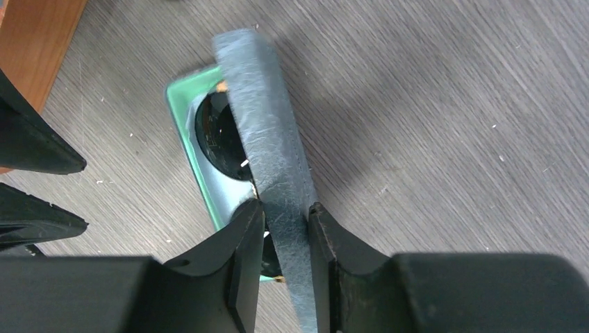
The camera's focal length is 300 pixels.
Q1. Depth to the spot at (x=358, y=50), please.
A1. About 18.9 cm.

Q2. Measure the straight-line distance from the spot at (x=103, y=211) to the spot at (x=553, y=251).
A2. About 35.1 cm.

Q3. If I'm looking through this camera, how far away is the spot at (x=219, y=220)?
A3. I'd say 22.7 cm.

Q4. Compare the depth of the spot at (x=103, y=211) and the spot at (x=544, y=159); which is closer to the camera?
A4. I'd say the spot at (x=544, y=159).

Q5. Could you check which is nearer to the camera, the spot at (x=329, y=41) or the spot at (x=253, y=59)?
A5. Closer: the spot at (x=253, y=59)

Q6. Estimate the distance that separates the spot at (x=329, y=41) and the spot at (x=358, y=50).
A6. I'd say 1.9 cm.

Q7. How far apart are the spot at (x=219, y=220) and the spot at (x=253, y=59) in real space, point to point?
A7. 13.7 cm or so.

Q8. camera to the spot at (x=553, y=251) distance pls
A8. Looks like 20.0 cm.

